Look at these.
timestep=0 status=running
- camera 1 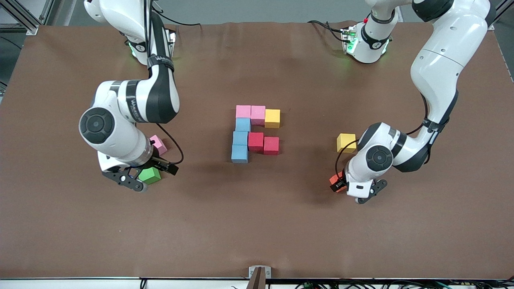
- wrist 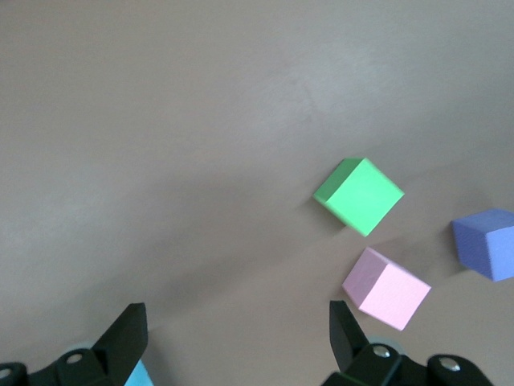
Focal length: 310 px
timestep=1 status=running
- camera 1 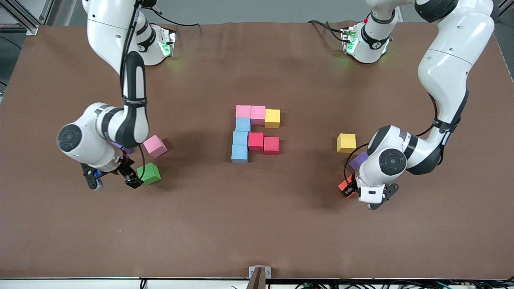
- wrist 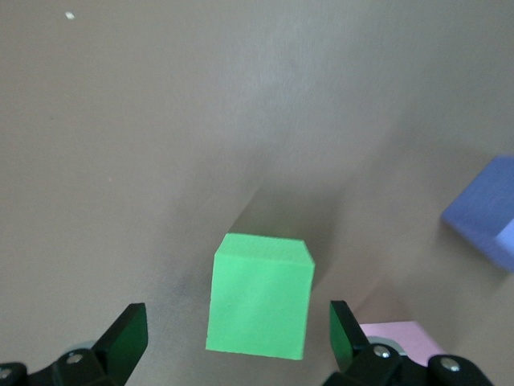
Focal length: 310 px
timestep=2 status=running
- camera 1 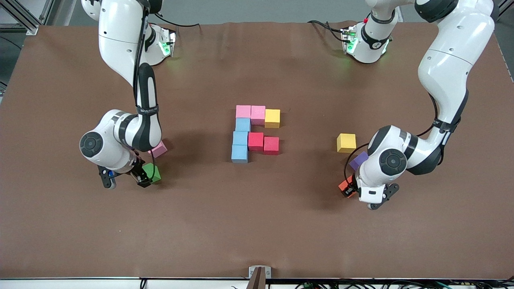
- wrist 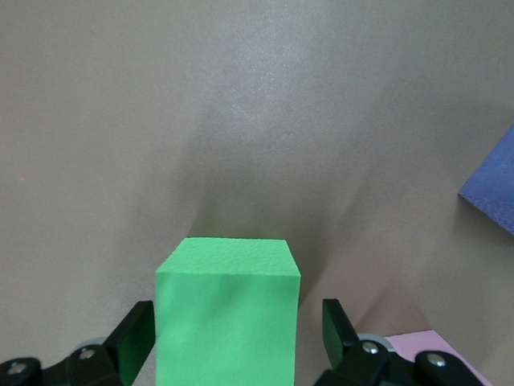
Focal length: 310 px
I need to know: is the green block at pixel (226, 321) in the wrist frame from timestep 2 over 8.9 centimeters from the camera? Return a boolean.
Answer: True
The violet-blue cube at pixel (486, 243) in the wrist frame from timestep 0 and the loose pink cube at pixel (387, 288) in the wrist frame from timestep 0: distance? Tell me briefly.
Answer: About 12.3 centimeters.
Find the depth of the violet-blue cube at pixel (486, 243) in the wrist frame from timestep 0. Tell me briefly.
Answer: I'd say 34.5 centimeters.
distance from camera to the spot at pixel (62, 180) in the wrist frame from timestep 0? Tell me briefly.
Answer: I'd estimate 37.6 centimeters.
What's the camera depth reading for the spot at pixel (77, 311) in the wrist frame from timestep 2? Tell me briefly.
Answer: I'd estimate 19.0 centimeters.
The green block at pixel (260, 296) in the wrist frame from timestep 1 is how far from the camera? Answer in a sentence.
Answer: The green block at pixel (260, 296) in the wrist frame from timestep 1 sits about 18.9 centimeters away.
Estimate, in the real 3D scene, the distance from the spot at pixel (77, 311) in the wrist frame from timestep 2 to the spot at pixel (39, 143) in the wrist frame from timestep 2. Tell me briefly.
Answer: I get 10.3 centimeters.
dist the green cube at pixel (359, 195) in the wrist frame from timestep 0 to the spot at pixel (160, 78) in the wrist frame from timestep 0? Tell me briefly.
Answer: Roughly 26.3 centimeters in a straight line.
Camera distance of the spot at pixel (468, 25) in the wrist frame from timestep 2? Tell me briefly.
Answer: 16.9 centimeters.
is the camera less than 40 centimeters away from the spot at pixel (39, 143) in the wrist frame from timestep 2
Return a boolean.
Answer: True
